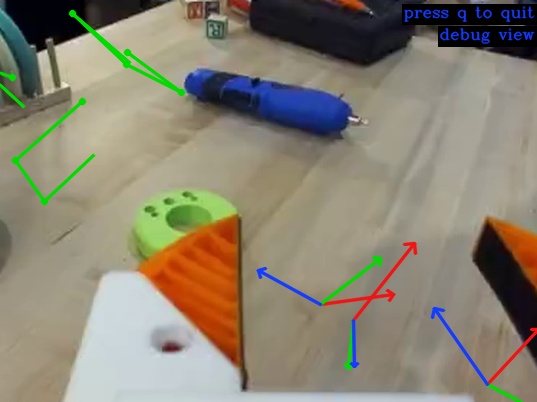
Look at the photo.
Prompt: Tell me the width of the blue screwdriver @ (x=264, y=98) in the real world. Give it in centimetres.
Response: 4.5cm

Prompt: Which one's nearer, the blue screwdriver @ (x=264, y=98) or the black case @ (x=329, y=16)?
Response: the blue screwdriver

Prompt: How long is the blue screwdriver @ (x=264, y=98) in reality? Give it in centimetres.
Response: 21.8cm

